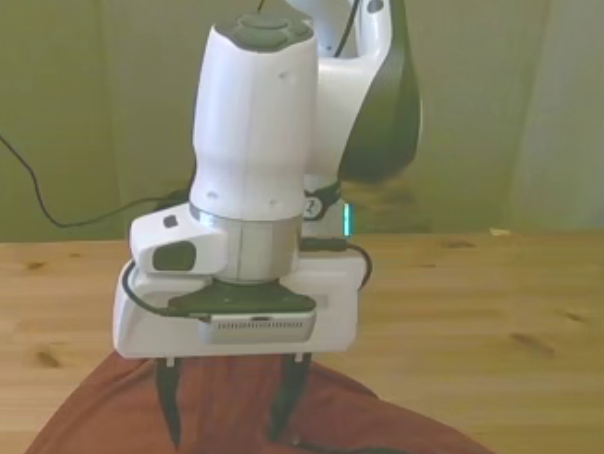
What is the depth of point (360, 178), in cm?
58.3
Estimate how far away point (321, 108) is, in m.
0.556
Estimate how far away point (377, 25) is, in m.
0.592
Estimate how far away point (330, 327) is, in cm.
59.4
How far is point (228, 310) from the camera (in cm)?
57.3
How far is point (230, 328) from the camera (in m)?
0.580
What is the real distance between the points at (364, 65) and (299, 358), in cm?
24.3
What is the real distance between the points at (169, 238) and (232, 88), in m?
0.117
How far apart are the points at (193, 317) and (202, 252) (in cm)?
6.6
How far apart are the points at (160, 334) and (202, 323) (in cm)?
3.5
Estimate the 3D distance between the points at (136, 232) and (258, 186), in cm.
10.6
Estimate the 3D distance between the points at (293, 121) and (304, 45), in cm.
5.0
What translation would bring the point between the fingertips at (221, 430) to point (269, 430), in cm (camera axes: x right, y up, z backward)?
4.3, 0.1, 0.6
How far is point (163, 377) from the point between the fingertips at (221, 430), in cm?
8.7
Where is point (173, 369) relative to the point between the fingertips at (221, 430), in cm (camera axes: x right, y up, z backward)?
-4.2, 6.0, 5.0
